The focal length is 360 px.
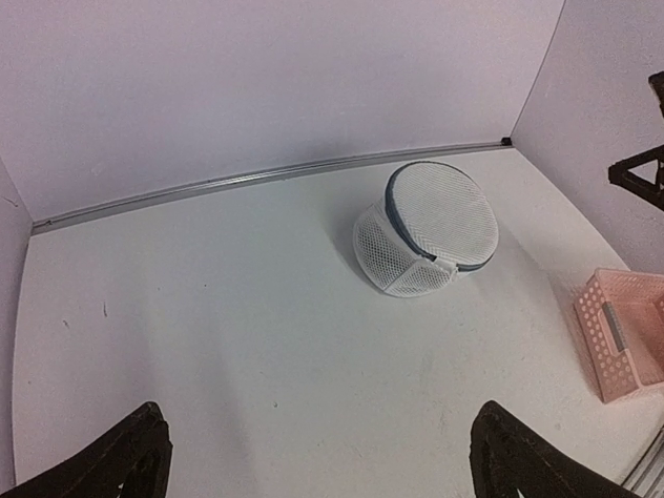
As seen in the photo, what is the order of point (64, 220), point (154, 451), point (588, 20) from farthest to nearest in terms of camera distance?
point (588, 20) > point (64, 220) > point (154, 451)

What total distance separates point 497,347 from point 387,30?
1.768ft

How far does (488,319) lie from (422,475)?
0.794 ft

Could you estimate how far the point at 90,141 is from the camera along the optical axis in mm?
467

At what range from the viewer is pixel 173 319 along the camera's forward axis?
41.8 centimetres

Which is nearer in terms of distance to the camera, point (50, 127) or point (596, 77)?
point (50, 127)

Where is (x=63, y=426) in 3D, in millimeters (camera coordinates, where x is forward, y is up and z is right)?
(299, -207, -310)

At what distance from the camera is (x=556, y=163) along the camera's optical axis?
2.567ft

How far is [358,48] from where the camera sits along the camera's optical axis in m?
0.551

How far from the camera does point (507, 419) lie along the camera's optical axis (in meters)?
0.079

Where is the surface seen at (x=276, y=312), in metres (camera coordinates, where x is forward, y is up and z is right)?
(0.448, -0.081, -0.070)

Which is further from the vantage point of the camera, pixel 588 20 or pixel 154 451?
pixel 588 20

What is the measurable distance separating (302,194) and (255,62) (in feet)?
0.767

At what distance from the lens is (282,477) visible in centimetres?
31.7

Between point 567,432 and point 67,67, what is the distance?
33.77 inches

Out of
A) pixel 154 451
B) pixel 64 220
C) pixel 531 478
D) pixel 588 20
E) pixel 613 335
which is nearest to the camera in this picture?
pixel 531 478

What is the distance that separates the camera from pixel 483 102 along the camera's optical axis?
29.93 inches

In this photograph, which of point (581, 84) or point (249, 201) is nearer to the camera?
point (249, 201)

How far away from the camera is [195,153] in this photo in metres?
0.576

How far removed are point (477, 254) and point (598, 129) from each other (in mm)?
589

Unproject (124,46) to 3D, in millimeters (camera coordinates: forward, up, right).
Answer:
(390, 284, -291)

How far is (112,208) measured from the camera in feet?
1.796

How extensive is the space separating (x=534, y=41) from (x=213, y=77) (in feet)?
2.390
